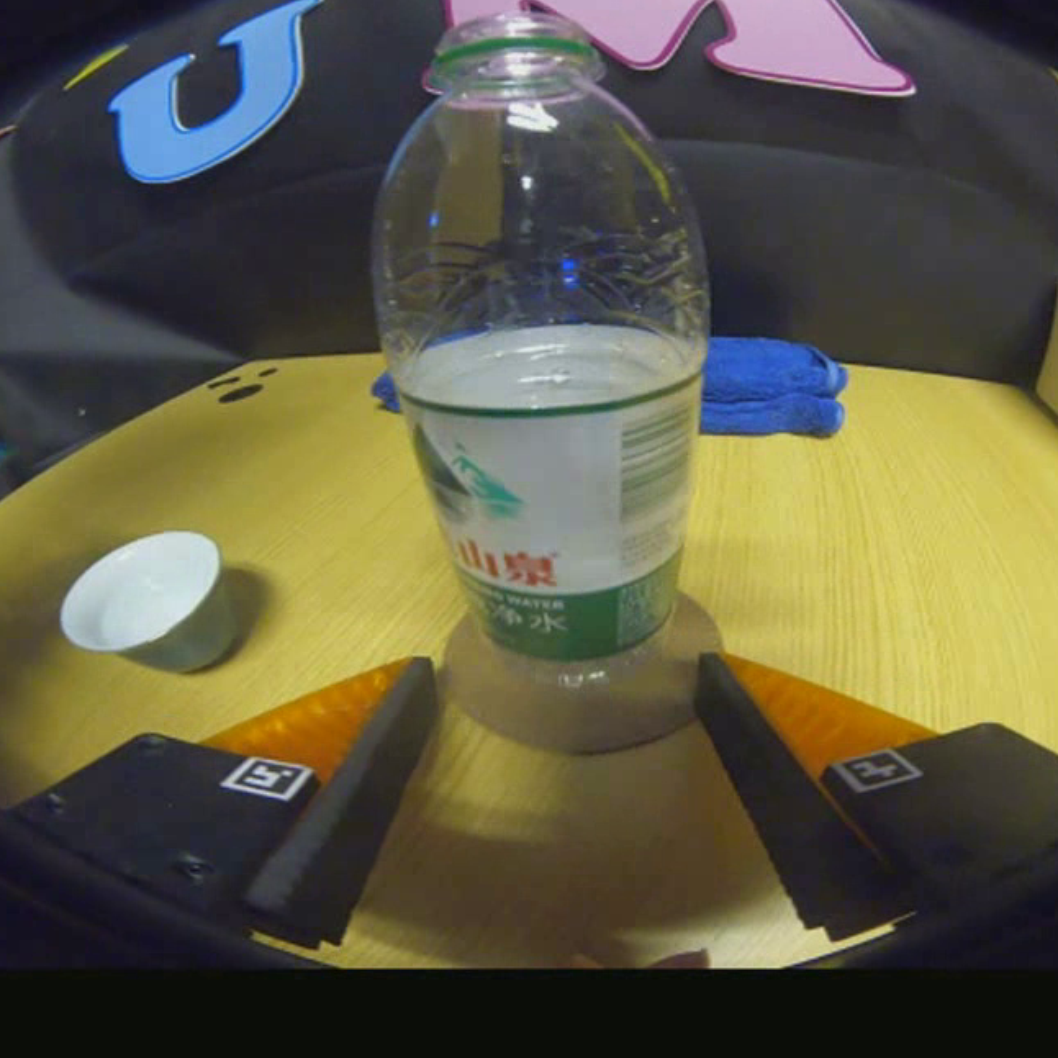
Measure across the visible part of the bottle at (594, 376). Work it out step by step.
Real span ≈ 5.7 cm
Opposite edges: (400, 399), (701, 364)
Span in pixels = √((701 − 400)² + (399 − 364)²) = 303 px
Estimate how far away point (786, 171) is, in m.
0.322
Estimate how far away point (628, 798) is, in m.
0.120
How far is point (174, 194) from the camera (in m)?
0.377
